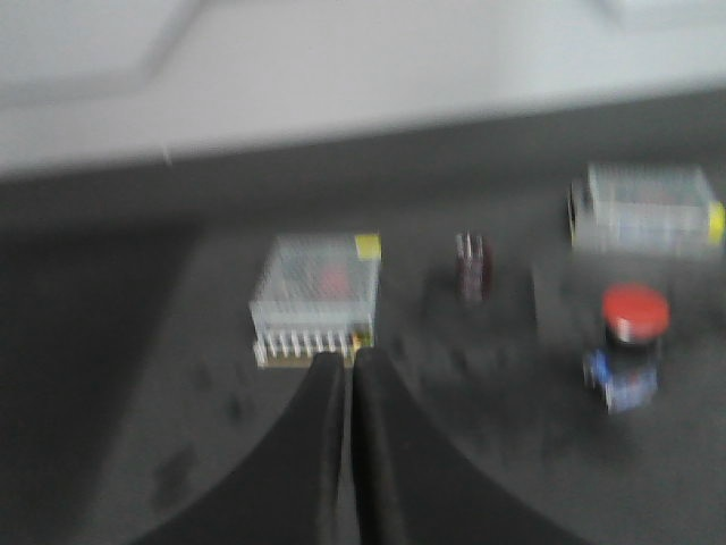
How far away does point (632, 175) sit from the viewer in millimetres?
596

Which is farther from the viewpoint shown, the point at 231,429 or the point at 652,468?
the point at 231,429

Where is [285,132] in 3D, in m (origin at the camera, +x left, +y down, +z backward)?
(0.106, -0.183, -0.897)

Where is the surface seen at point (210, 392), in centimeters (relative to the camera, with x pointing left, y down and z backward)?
(10.9, 11.2, -43.2)

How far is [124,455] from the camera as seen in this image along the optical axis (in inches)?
15.33

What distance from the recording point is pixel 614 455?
0.36 meters

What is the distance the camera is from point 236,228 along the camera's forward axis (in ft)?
2.13

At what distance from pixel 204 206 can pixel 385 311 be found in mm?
321

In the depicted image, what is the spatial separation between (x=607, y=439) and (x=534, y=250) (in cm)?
22.8

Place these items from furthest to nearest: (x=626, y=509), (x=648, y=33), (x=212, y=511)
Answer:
1. (x=648, y=33)
2. (x=626, y=509)
3. (x=212, y=511)

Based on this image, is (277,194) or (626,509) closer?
(626,509)

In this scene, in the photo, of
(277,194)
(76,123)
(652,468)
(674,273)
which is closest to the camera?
(652,468)

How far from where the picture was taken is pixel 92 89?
81.6cm

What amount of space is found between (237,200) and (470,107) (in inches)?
17.08

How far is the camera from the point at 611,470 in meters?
0.35

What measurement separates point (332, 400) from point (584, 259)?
0.50 meters

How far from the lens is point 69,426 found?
1.367 ft

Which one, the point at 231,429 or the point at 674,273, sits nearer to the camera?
the point at 231,429

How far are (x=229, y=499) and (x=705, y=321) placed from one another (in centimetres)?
48.7

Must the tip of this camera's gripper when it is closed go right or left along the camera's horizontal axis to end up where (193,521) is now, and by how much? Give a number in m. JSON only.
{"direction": "left", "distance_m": 0.018}

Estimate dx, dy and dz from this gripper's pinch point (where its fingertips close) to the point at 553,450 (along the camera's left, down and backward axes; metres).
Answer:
(-0.129, 0.101, -0.243)

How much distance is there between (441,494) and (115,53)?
834 millimetres

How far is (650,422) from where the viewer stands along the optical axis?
14.80 inches

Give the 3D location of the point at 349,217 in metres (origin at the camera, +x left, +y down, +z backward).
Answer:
(0.002, -0.034, -0.651)

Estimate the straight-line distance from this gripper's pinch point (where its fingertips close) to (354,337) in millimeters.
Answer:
321

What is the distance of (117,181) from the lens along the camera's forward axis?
0.80m

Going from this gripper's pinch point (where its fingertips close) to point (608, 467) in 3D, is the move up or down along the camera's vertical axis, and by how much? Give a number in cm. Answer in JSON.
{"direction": "down", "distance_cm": 10.6}
